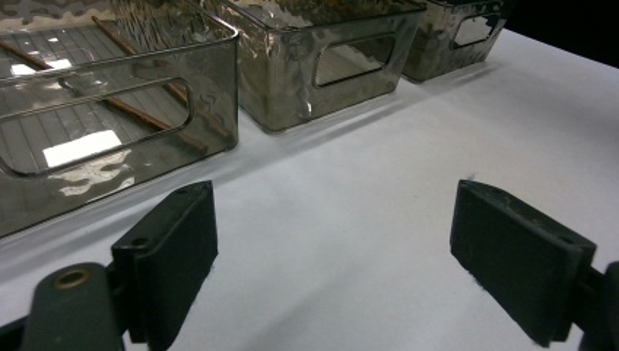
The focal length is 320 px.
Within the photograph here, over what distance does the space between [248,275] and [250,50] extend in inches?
5.59

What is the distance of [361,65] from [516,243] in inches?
11.56

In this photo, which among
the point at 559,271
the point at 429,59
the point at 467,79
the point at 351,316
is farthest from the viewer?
the point at 467,79

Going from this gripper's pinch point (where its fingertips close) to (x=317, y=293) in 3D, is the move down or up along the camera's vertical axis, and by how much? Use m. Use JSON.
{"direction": "down", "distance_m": 0.049}

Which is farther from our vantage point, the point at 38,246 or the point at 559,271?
the point at 38,246

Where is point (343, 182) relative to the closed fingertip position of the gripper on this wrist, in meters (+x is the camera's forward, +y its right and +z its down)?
(0.097, 0.013, -0.003)

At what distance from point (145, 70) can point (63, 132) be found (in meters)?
0.108

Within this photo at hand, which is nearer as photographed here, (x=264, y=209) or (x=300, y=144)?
(x=264, y=209)

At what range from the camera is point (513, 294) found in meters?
0.074

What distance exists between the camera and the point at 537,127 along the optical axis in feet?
0.970

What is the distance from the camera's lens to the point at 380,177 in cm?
21.8

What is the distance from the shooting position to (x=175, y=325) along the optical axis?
0.071 meters

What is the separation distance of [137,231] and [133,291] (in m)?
0.012

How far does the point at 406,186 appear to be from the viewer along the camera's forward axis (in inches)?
8.46

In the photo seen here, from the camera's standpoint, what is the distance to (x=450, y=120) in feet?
0.934

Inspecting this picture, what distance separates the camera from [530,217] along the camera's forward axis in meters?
0.073

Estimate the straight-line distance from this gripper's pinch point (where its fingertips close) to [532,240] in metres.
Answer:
0.060

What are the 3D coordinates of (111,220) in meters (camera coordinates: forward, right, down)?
(0.166, -0.104, 0.023)

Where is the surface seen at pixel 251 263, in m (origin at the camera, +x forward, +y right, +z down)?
(0.159, -0.029, 0.044)

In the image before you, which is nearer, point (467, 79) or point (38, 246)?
point (38, 246)

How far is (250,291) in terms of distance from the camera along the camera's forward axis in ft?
0.487

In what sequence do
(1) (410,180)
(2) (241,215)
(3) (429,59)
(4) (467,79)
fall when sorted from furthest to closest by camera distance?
(4) (467,79), (3) (429,59), (1) (410,180), (2) (241,215)

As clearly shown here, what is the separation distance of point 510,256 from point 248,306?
0.110 meters

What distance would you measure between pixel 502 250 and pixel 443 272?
0.102m

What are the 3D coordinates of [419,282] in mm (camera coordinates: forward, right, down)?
(163, 57, 55)

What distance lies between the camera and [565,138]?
28.8 cm

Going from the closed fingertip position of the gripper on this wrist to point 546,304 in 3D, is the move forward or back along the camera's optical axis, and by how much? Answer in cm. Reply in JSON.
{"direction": "back", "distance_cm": 4.8}
